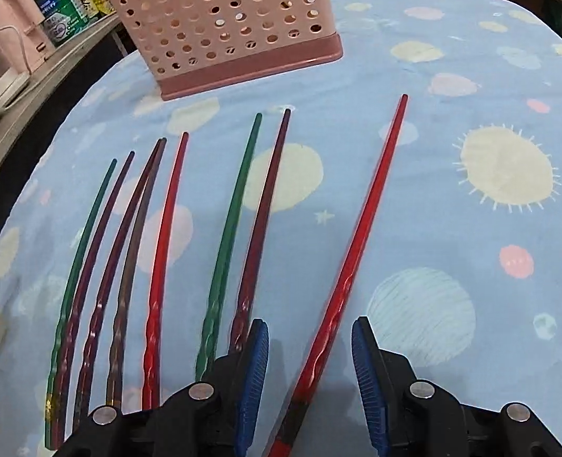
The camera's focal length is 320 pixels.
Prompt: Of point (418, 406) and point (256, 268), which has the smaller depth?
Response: point (418, 406)

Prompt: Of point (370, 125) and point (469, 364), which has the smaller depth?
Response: point (469, 364)

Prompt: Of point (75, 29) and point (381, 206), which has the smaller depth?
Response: point (381, 206)

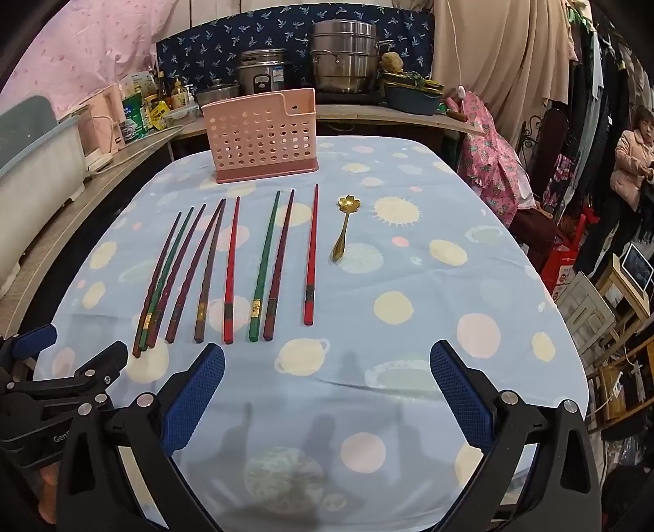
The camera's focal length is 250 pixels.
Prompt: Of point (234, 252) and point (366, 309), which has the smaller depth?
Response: point (366, 309)

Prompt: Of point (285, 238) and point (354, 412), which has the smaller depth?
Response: point (354, 412)

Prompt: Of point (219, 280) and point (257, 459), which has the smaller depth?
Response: point (257, 459)

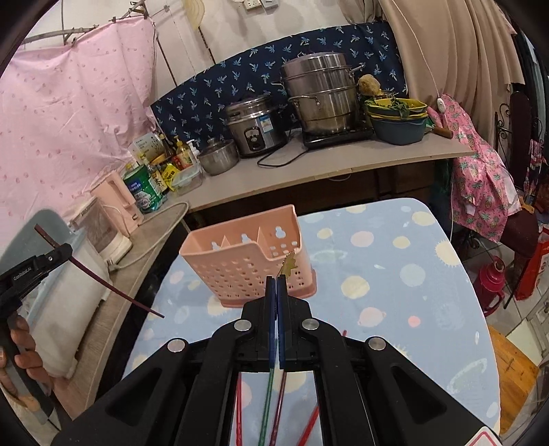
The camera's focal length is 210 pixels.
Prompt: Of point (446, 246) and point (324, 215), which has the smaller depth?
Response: point (446, 246)

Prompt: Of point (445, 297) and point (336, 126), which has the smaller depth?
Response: point (445, 297)

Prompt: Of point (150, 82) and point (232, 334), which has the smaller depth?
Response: point (232, 334)

